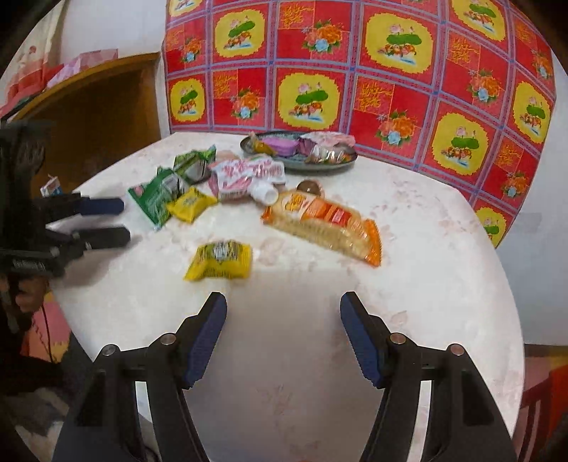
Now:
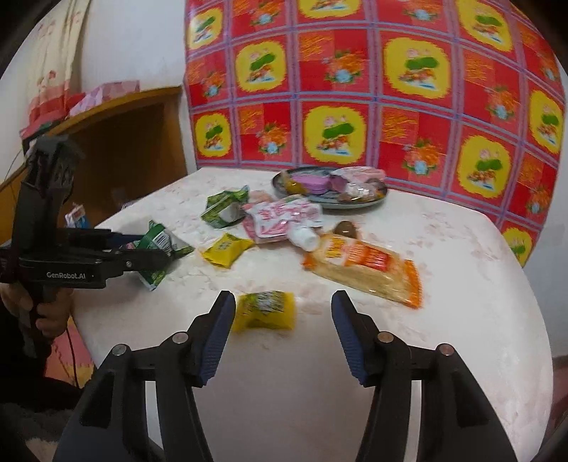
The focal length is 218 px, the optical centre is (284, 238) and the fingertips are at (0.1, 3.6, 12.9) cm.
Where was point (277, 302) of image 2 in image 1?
[232, 251]
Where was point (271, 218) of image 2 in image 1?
[233, 174]
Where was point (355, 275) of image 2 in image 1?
[313, 230]
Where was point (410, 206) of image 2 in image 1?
[379, 172]
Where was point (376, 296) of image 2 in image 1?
[334, 251]
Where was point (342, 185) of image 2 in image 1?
[310, 148]
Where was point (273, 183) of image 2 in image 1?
[242, 145]
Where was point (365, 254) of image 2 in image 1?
[324, 209]
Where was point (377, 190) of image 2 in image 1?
[344, 154]
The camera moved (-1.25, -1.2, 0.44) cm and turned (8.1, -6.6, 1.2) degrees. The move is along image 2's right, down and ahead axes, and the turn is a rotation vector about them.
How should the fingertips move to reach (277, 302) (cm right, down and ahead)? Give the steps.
Same point in image 1: (232, 251)
Lens distortion: small
With the camera's turn undone = (232, 251) rotated by (-8.1, 6.6, -1.2) degrees = (258, 283)
Disparity in x = 258 - 277 = -19 px
Pixels from centre = 258 - 284 = -26 px
Depth = (focal length × move right - pixels from centre × move ahead) / disparity = (218 × (-1.25) - (-26) × 0.44) / (-19) = (-272.5 - (-11.44)) / (-19) = -261.06 / (-19) = 13.7 cm
Right of the camera = (x - centre x) × depth / focal length = (277 - 284) × 13.7 / 218 = -0.4 cm
Down from the camera = (y - centre y) × depth / focal length = (302 - 238) × 13.7 / 218 = 4.0 cm
From the fingertips = (right, down, depth) - fingertips = (-0.4, 4.0, 13.7) - (0.1, 3.6, 12.9) = (-0.5, 0.4, 0.8) cm
Would closing now pinch that exact spot? maybe
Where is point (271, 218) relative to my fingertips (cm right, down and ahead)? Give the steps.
Same point in image 1: (233, 174)
Lens distortion: too large to triangulate
Estimated depth ≈ 19.4 cm
Right of the camera = (x - centre x) × depth / focal length = (271 - 284) × 19.4 / 218 = -1.2 cm
Down from the camera = (y - centre y) × depth / focal length = (218 - 238) × 19.4 / 218 = -1.8 cm
From the fingertips = (right, down, depth) - fingertips = (-1.2, -1.8, 19.4) - (0.1, 3.6, 12.9) = (-1.3, -5.4, 6.5) cm
Would closing now pinch that exact spot? no
